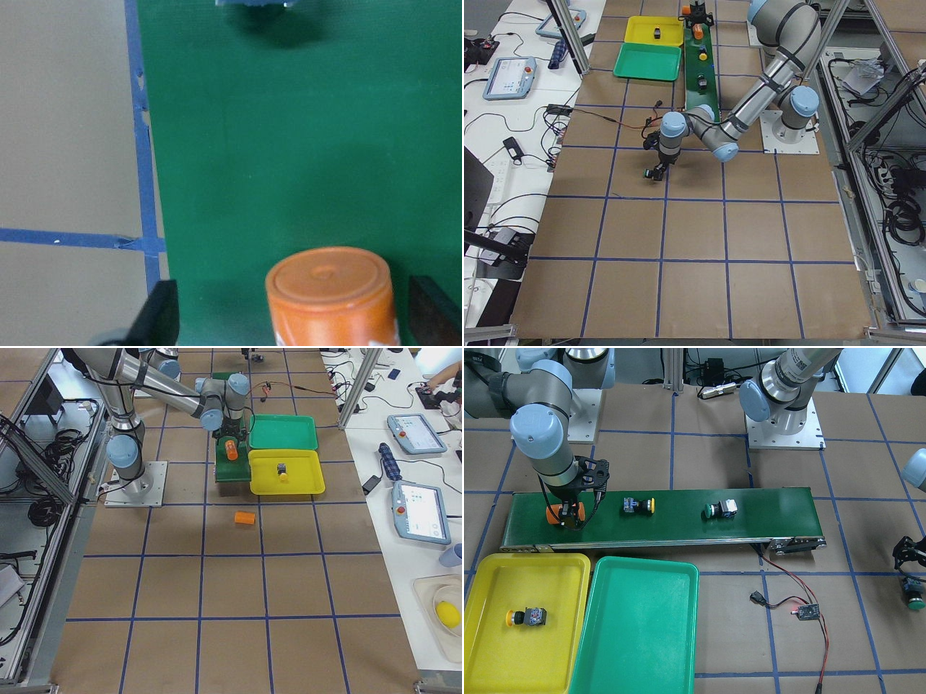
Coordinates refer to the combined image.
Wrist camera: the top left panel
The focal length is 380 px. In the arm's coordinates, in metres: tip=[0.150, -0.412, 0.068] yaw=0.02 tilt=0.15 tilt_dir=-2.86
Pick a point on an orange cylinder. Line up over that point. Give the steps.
Orange cylinder: pixel (330, 281)
Where the gripper would land: (291, 289)
Offset right in the image ≈ 0.016 m
Offset up in the image ≈ 0.012 m
Image right, in the arm's axes = (cos(yaw), sin(yaw)) = (cos(0.02), sin(0.02)) = (1.000, 0.020)
Image up, in the arm's axes = (-sin(yaw), cos(yaw)) = (-0.020, 1.000)
Move = offset right * image right + offset up * image up = 0.016 * (1.000, 0.020) + 0.012 * (-0.020, 1.000) = (0.016, 0.012) m
Goal = tip + move = (0.150, -0.412) + (0.016, 0.012) = (0.166, -0.400) m
Length of the move = sqrt(0.016^2 + 0.012^2) = 0.02000 m
Lined up already (within 0.02 m)? 0.02000 >= 0.02, so no
